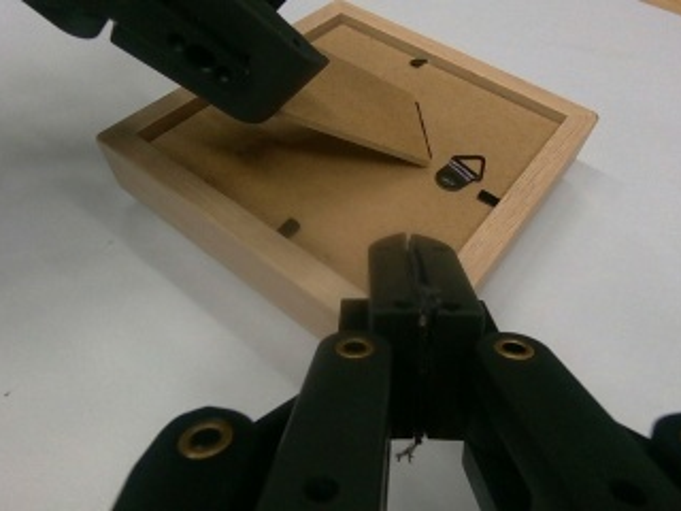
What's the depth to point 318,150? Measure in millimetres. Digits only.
150
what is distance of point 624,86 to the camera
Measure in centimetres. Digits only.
22.2
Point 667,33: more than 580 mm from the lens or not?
No
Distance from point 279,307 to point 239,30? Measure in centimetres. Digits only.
7.7
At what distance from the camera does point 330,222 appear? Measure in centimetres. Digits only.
13.3
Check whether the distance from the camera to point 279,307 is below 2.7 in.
No
